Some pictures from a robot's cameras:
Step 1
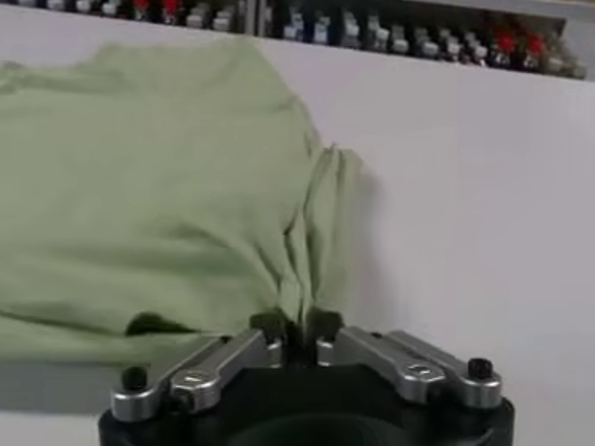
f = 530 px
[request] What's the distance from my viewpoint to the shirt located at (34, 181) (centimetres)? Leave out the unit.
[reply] 32.4
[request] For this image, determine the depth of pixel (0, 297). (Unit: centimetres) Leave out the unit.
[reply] 25.8
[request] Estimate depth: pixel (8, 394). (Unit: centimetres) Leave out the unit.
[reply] 24.1
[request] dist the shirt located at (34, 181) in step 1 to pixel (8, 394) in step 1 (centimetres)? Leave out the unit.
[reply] 13.5
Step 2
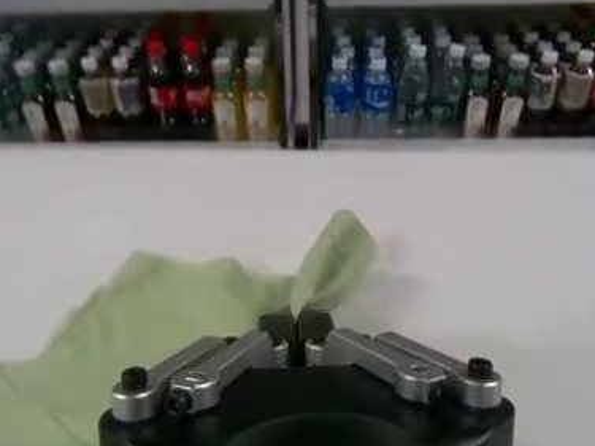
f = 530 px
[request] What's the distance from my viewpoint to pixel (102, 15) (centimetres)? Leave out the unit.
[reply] 133.9
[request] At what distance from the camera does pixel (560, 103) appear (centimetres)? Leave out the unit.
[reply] 112.8
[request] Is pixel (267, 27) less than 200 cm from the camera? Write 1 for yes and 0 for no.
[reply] 1
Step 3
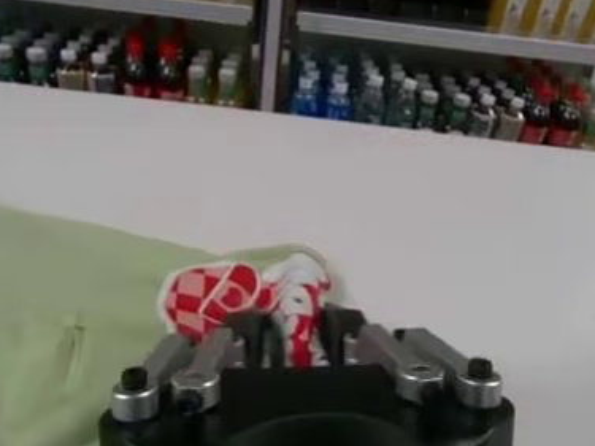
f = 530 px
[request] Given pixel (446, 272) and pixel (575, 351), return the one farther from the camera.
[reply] pixel (446, 272)
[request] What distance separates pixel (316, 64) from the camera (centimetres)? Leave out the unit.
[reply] 139.3
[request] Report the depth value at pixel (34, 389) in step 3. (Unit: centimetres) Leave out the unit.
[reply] 18.1
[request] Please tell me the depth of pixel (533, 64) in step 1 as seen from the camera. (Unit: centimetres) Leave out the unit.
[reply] 141.0
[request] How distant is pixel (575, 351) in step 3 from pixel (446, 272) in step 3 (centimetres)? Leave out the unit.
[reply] 7.0
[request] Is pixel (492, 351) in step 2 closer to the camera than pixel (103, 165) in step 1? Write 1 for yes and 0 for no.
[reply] 1
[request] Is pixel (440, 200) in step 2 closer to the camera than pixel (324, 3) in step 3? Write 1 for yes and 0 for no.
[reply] 1
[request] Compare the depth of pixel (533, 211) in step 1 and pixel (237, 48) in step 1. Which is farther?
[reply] pixel (237, 48) in step 1
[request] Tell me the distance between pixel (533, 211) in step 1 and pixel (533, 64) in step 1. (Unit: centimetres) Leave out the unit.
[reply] 121.6
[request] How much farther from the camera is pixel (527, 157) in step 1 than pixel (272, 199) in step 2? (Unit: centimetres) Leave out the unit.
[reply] 14.8
